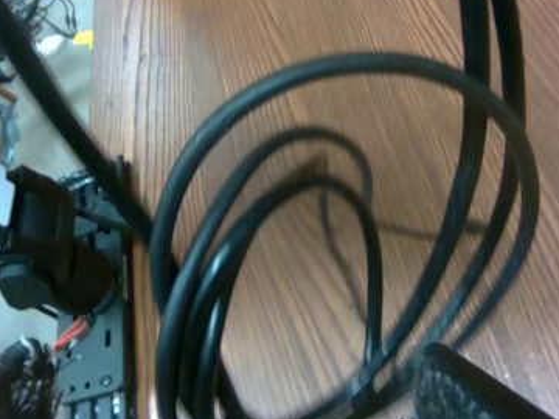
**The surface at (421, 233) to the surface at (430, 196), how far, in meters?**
0.035 meters.

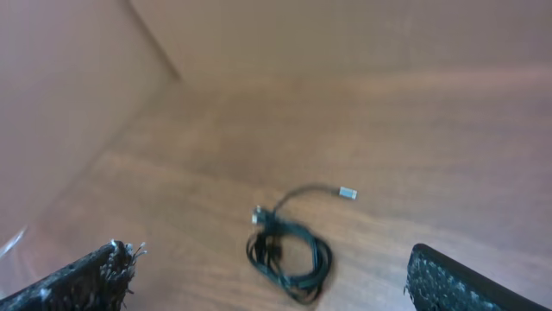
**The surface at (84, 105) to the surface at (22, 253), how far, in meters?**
0.455 meters.

